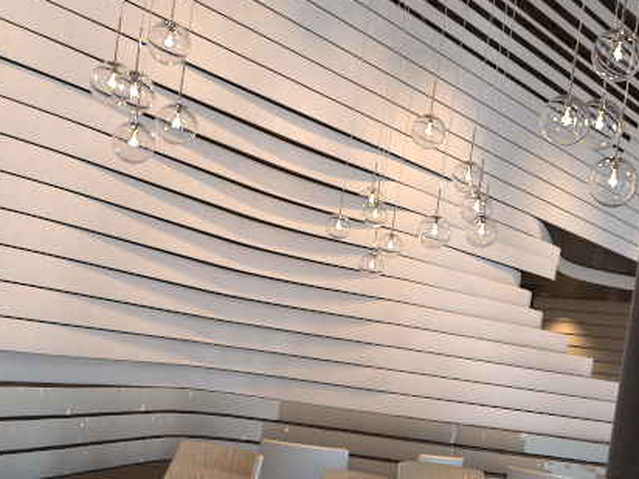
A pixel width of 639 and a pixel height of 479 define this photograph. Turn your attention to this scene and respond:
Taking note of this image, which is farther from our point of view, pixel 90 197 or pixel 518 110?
pixel 518 110

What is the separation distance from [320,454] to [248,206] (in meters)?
2.13

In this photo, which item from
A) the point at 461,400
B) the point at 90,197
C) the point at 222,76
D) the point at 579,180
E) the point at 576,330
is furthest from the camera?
the point at 576,330

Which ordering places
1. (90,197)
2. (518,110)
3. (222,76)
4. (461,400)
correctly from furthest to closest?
(518,110) → (461,400) → (222,76) → (90,197)

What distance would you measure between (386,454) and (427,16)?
339 cm

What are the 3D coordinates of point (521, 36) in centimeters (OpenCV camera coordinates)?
(179, -178, 1234)

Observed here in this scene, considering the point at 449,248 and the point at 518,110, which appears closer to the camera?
the point at 449,248

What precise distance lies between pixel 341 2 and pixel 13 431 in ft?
13.1

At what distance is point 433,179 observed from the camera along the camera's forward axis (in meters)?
11.2

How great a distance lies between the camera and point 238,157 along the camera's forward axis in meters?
9.19

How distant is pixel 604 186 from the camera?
4.54 m

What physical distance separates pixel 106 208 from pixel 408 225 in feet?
11.3

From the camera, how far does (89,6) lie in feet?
25.0

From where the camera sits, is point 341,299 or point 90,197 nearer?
point 90,197

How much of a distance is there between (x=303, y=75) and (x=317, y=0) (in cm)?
51

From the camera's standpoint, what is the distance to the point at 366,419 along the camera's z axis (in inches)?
421

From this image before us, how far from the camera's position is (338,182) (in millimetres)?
10139

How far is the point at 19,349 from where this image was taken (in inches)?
291

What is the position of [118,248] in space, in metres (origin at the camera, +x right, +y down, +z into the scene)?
(-1.17, 0.07, 8.27)

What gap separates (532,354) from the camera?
38.1 ft

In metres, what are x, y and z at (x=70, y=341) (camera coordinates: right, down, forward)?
(-1.41, 0.59, 7.93)

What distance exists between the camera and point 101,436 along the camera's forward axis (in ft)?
28.2

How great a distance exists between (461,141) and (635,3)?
3849mm
